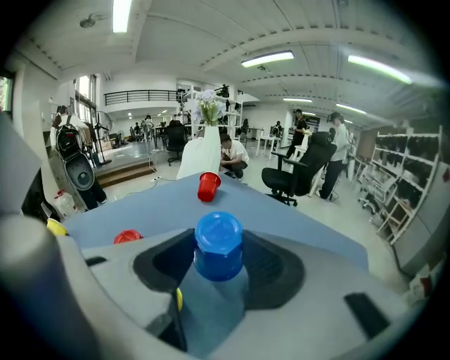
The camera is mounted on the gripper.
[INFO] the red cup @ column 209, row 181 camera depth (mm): 325
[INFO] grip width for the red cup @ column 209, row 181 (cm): 5
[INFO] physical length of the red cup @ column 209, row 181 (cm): 9
